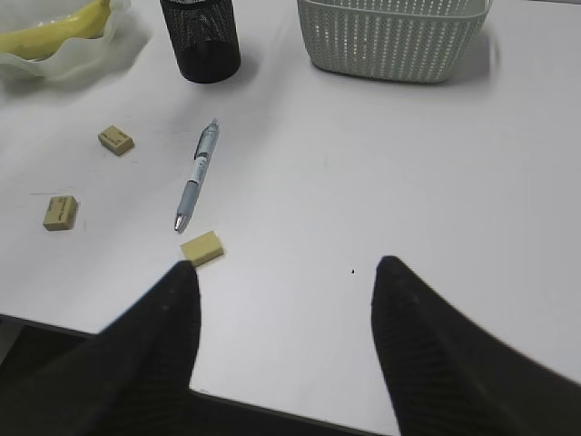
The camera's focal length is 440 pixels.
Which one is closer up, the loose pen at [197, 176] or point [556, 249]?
point [556, 249]
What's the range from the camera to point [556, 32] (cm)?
about 53.1 cm
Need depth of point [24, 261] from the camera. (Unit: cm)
about 37.6 cm
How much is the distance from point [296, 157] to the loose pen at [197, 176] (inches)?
about 3.8 in
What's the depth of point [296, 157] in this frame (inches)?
about 17.0 in
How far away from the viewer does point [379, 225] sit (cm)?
about 37.9 cm
